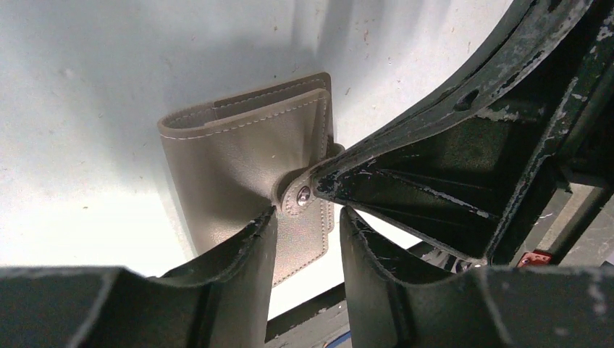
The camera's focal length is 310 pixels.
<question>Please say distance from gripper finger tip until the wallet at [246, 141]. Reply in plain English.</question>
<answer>The wallet at [246, 141] lies roughly 4.5 cm from the fingertips.</answer>
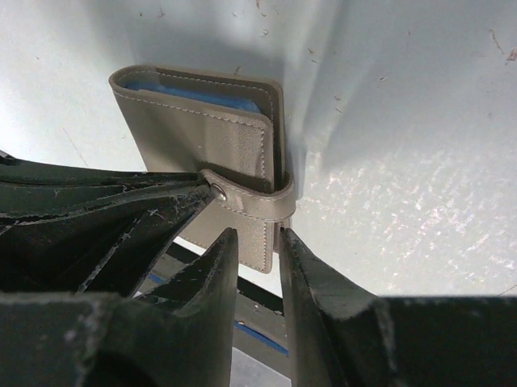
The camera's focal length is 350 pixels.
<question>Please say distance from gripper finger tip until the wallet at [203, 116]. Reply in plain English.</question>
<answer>The wallet at [203, 116] lies roughly 5.4 cm from the fingertips.</answer>
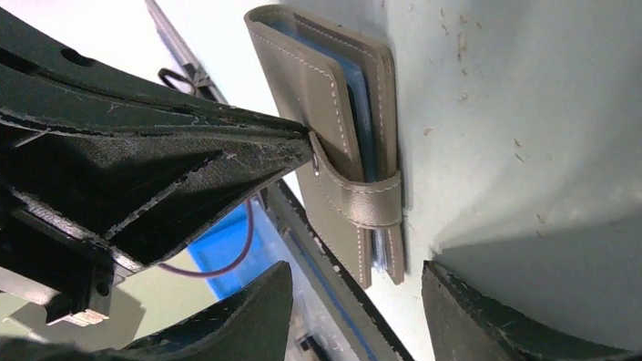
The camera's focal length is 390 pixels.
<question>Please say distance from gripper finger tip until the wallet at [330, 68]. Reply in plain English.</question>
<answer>The wallet at [330, 68] lies roughly 7.3 cm from the fingertips.</answer>
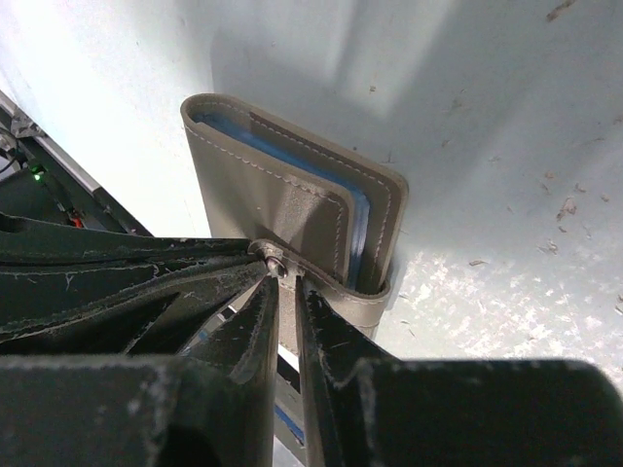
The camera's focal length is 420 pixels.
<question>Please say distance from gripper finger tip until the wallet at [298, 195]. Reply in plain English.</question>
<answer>The wallet at [298, 195] lies roughly 4.1 cm from the fingertips.</answer>
